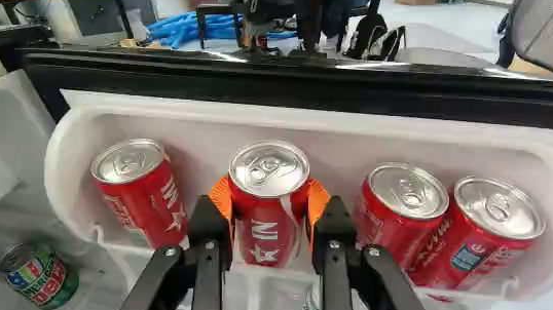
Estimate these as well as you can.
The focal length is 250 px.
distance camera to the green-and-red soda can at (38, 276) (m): 0.35
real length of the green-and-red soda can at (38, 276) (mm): 122
